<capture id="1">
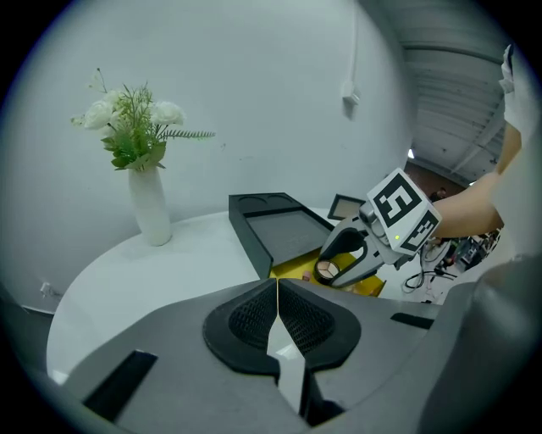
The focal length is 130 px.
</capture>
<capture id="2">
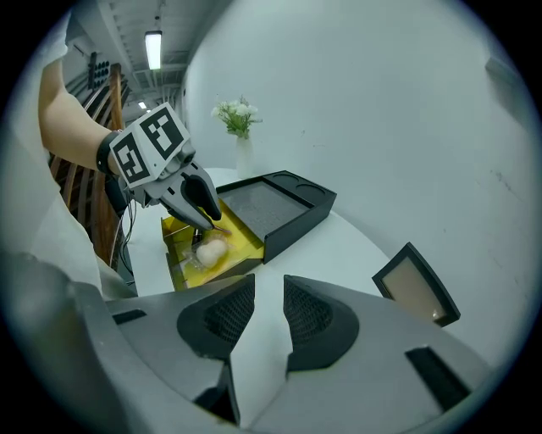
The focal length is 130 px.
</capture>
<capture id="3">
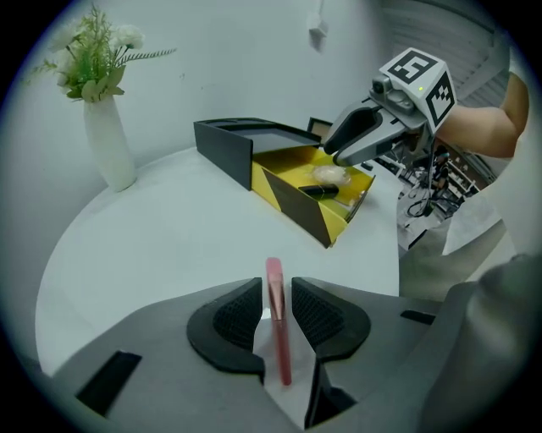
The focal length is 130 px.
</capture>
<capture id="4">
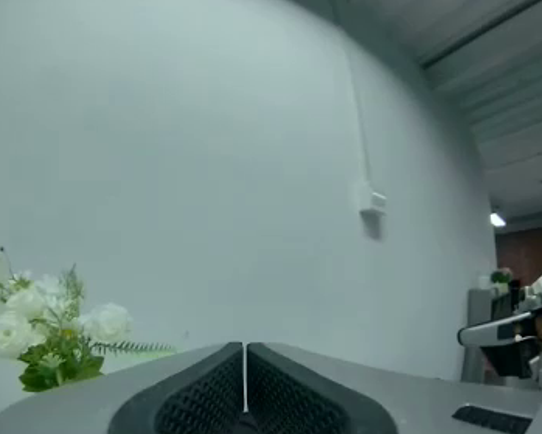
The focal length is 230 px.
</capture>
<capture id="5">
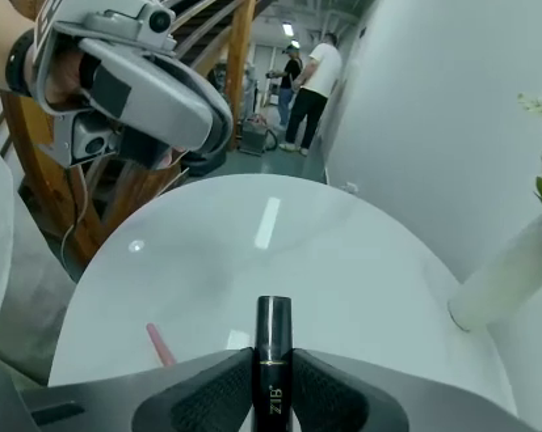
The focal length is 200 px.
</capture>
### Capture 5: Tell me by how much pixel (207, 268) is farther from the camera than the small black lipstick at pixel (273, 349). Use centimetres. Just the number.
11.0

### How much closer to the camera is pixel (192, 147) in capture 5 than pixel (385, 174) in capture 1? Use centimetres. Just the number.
97.4

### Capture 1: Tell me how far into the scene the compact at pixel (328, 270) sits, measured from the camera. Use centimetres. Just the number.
21.6

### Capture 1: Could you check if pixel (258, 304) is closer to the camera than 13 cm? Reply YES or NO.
YES.

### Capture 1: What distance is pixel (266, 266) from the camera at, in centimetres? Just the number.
20.1

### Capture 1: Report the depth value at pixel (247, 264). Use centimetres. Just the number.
26.0

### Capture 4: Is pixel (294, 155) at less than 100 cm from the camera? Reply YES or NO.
YES.

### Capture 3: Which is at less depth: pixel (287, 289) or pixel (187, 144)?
pixel (287, 289)

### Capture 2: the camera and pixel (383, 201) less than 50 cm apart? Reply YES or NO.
YES.

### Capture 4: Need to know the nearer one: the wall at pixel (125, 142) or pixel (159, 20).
wall at pixel (125, 142)

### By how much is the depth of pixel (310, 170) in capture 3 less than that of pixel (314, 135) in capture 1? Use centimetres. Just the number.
18.5

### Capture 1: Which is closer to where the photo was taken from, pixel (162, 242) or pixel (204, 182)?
pixel (162, 242)

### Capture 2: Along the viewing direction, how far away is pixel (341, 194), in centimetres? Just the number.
37.0

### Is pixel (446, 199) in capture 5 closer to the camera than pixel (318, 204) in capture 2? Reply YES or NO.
NO.

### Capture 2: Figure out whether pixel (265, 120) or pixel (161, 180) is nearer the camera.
pixel (161, 180)

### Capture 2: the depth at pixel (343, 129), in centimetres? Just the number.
29.4

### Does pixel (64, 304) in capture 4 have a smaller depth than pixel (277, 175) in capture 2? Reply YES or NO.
YES.

